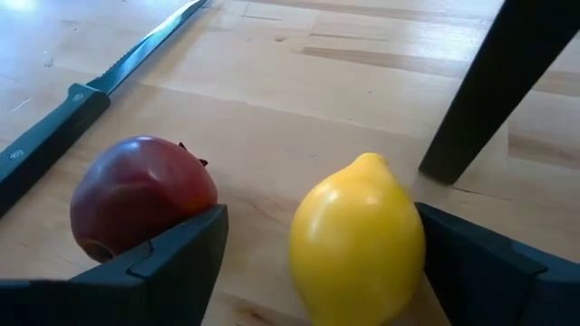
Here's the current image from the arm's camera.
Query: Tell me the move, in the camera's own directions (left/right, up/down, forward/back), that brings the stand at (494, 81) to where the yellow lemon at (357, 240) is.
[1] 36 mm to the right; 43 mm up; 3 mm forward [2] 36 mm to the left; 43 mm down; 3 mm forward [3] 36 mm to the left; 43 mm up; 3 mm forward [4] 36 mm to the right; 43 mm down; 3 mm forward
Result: [2] 36 mm to the left; 43 mm down; 3 mm forward
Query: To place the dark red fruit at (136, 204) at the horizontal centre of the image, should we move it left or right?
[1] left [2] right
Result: [2] right
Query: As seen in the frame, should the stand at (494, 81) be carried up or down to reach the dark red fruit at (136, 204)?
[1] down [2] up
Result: [1] down
